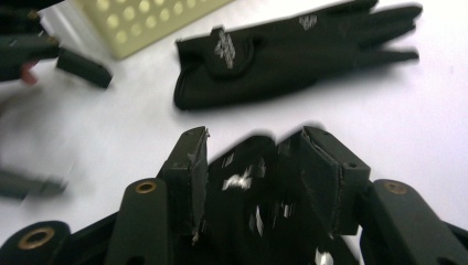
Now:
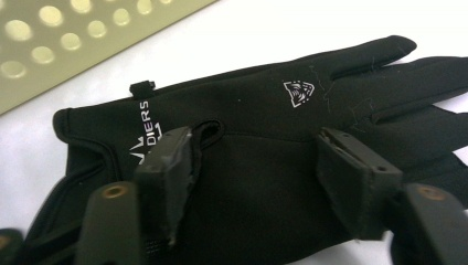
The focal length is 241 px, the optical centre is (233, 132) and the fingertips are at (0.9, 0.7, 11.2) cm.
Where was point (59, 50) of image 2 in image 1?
[171, 12]
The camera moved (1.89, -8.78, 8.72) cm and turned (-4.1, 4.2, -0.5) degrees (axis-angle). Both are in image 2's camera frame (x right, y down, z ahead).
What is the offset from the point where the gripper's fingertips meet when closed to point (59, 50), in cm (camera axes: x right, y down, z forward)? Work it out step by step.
Match in image 1: (171, 12)
Lens distortion: small
Without the rotation = (171, 12) rotated by (4.1, -4.2, 0.5) degrees = (150, -14)
Parallax in x = 150 - 59 = 91 px
Pixels from centre = 150 - 233 = -83 px
Depth = (focal length * move right - pixels from centre * move ahead) / parallax = (241 * 1.89 - (-83) * 8.72) / 91 = (455.49 - (-723.76)) / 91 = 1179.25 / 91 = 13.0 cm
Right of the camera = (x - centre x) * depth / focal length = (59 - 233) * 13.0 / 241 = -9.4 cm
Down from the camera = (y - centre y) * depth / focal length = (50 - 132) * 13.0 / 241 = -4.4 cm
Offset = (right, down, depth) - fingertips = (-9.4, -4.4, 13.0) - (0.9, 0.7, 11.2) = (-10.3, -5.1, 1.8) cm
Is that point where the fingertips would close? no
